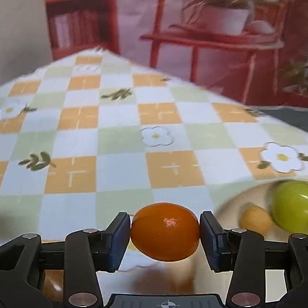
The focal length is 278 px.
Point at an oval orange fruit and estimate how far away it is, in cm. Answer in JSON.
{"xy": [165, 236], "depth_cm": 13.3}
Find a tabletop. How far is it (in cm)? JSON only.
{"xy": [104, 169], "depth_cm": 29.0}
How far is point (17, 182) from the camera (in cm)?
26.9
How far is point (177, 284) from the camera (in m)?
0.196
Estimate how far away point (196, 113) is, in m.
0.381
